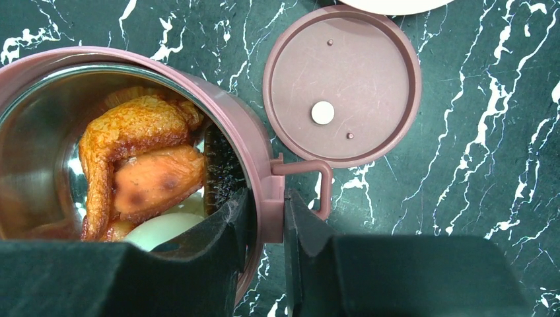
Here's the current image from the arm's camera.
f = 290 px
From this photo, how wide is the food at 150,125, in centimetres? Approximately 6.6 cm
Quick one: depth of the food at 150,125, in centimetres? Approximately 15.3 cm
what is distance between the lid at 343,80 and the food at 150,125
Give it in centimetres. Approximately 18.2 cm
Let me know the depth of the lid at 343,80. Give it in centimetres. Approximately 26.8 cm
